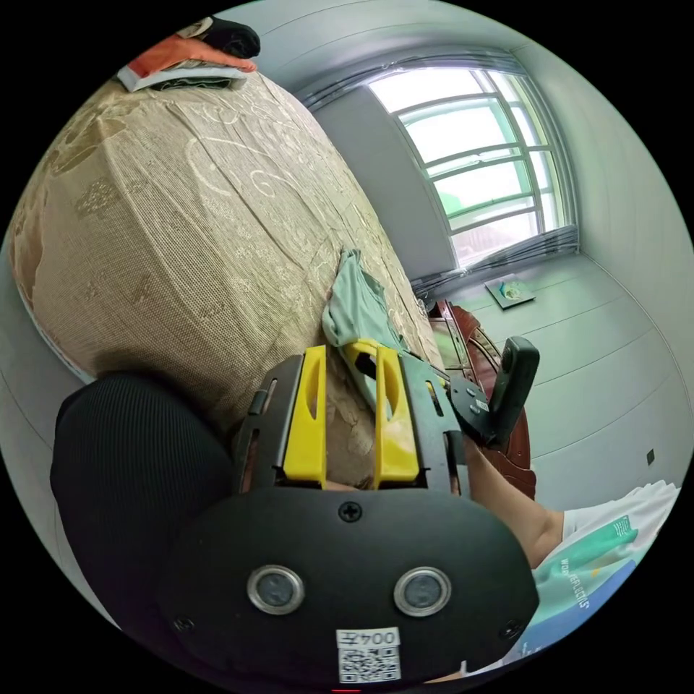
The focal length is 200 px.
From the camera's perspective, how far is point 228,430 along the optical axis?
15.8 centimetres

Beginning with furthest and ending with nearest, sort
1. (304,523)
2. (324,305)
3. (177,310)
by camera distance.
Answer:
(324,305) > (177,310) > (304,523)

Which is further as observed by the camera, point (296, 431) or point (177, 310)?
point (177, 310)

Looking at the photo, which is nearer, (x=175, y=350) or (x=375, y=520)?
(x=375, y=520)

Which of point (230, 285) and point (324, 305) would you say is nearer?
point (230, 285)

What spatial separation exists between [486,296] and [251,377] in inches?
115.72

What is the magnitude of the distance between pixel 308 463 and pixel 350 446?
215 millimetres

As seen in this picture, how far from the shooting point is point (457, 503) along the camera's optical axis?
1.80 inches

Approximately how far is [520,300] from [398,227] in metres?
1.709

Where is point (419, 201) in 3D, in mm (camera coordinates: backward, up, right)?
(-1840, 1704, 798)

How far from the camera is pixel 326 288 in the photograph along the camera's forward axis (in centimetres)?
32.8

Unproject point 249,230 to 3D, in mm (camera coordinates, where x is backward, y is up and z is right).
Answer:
(-184, 135, -109)

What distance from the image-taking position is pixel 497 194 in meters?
1.713

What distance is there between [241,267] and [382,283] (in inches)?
28.20

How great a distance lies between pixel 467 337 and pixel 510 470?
4.502 ft

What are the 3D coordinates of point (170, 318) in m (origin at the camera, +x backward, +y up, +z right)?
(-0.108, 0.024, -0.123)

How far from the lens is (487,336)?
1.892 m

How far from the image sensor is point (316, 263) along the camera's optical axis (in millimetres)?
320

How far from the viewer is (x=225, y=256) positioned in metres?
0.148

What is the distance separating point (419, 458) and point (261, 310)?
0.557 ft

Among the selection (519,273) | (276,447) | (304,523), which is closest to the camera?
(304,523)

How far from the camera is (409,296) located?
1578 millimetres

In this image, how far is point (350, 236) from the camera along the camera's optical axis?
592mm
